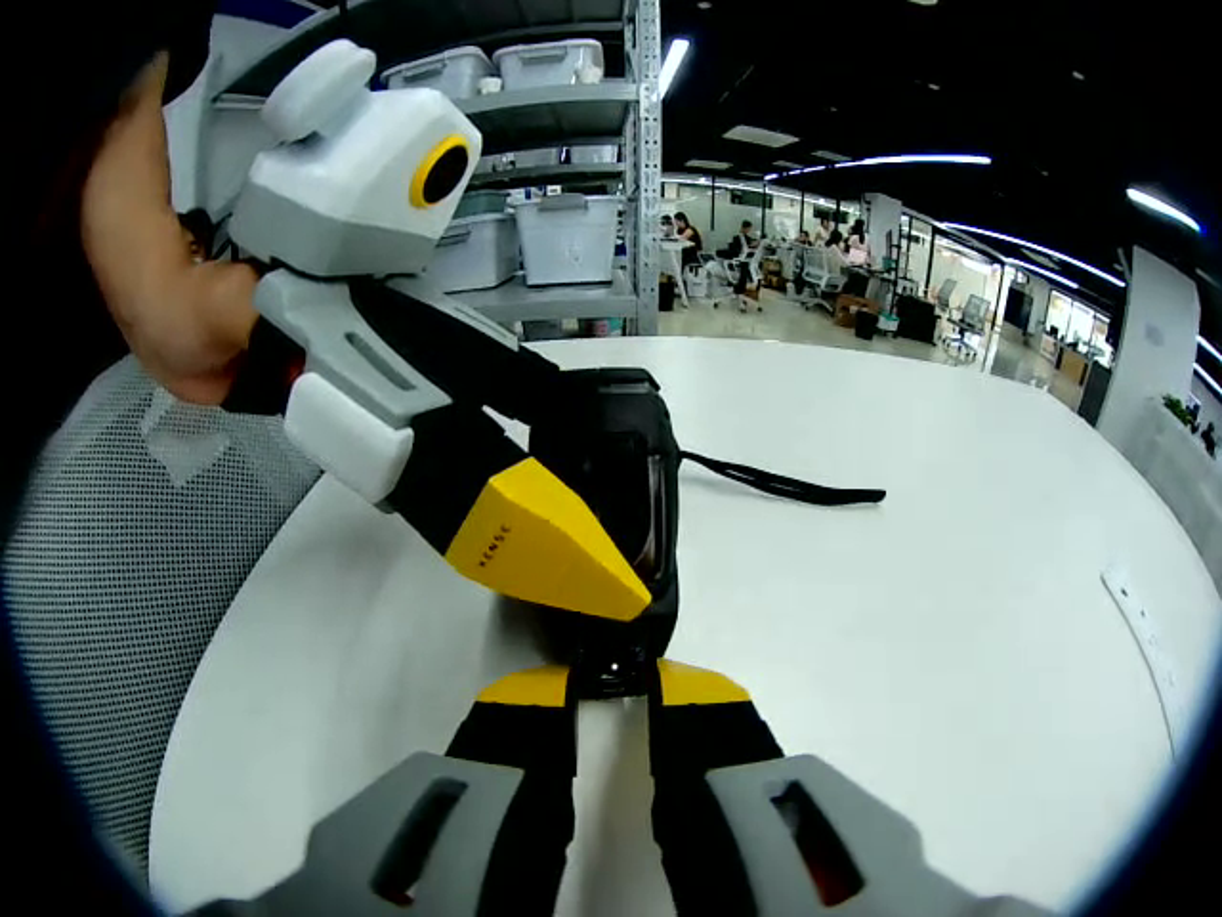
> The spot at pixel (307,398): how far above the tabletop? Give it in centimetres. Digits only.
11.2
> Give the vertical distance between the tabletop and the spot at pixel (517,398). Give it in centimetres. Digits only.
6.5
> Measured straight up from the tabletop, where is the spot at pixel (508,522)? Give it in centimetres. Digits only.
8.2
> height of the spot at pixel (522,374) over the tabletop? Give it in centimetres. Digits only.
7.6
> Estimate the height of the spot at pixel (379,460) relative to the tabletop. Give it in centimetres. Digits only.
9.7
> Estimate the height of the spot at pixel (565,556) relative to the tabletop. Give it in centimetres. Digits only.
7.2
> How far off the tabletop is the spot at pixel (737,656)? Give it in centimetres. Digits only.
0.0
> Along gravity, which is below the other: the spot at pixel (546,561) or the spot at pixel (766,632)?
spot at pixel (766,632)
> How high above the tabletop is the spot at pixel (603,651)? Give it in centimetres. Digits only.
2.3
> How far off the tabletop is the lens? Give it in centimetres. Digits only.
13.6
